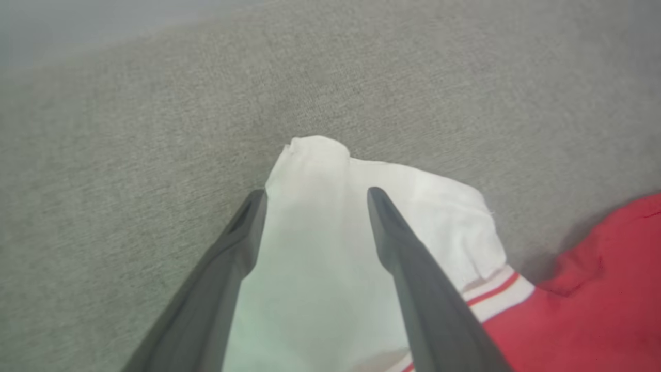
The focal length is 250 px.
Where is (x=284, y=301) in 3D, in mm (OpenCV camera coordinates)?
(-23, 64, 128)

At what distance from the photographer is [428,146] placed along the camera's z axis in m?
0.16

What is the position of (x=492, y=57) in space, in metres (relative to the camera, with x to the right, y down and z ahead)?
(0.123, -0.089, 0.187)

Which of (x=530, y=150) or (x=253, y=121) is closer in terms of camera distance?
(x=253, y=121)

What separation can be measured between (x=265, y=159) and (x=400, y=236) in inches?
3.63

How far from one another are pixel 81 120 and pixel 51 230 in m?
0.06

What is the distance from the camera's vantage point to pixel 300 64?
0.16 metres

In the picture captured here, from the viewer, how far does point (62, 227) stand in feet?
0.40

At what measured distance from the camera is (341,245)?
0.444 feet

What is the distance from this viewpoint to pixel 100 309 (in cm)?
11.6

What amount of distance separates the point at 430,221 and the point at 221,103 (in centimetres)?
14.0

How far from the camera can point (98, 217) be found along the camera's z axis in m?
0.13

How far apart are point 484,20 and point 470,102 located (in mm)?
82

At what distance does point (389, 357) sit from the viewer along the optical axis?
0.12 metres

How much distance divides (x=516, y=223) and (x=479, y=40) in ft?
0.46

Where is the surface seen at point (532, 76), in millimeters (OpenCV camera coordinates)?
(154, -76, 188)

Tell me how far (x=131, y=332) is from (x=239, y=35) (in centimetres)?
17.9

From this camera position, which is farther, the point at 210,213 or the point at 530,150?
the point at 530,150

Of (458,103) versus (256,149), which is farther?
(458,103)

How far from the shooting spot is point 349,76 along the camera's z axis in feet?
0.54

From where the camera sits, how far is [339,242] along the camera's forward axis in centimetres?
13.6
